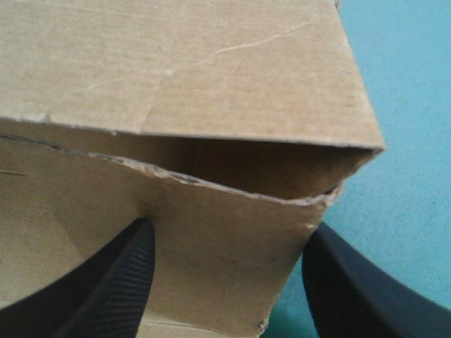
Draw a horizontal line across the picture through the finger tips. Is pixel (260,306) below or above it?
below
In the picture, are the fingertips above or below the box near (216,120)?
below
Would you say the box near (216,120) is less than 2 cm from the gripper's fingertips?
no
